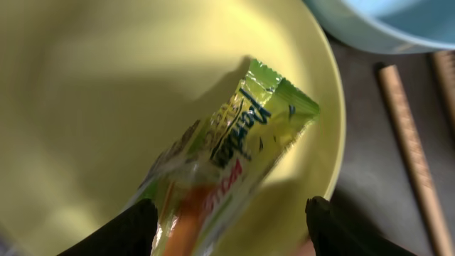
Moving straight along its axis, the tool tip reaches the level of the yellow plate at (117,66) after 0.061m.
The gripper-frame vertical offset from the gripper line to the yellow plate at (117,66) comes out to 0.046m up.
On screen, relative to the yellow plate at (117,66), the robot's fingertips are lower.
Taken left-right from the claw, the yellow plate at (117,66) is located 0.062m left.
